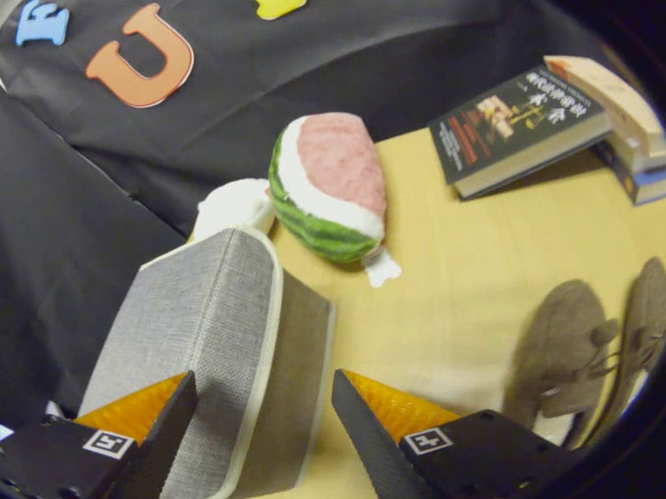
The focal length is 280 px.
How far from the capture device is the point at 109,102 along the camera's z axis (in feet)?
1.705

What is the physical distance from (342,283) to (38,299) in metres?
1.014

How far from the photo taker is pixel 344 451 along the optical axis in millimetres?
210

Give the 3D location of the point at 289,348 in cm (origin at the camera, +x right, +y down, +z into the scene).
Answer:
(-3.5, 10.0, 23.2)

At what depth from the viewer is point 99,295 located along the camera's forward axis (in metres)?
0.729

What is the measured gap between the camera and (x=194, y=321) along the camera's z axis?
0.164m

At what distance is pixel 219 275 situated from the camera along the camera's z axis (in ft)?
0.614

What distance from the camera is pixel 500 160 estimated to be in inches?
10.89

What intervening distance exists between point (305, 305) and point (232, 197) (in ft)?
0.918

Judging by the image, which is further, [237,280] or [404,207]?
[404,207]

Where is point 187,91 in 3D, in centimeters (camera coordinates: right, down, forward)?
(-34.0, -47.0, 53.6)

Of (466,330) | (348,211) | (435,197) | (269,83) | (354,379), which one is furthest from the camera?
(269,83)

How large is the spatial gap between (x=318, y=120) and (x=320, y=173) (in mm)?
162

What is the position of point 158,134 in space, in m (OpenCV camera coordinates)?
(-0.477, -0.390, 0.630)

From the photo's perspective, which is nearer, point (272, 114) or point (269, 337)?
point (269, 337)

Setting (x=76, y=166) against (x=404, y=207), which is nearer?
(x=404, y=207)

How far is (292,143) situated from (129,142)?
2.145 feet

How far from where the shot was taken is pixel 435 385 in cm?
22.2

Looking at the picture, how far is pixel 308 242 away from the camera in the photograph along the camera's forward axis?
319 millimetres

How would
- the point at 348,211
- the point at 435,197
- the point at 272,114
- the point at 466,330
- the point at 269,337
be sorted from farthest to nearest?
1. the point at 272,114
2. the point at 435,197
3. the point at 348,211
4. the point at 466,330
5. the point at 269,337

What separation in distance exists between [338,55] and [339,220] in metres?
0.464

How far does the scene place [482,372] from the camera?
207 millimetres

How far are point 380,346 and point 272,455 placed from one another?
16.5 centimetres
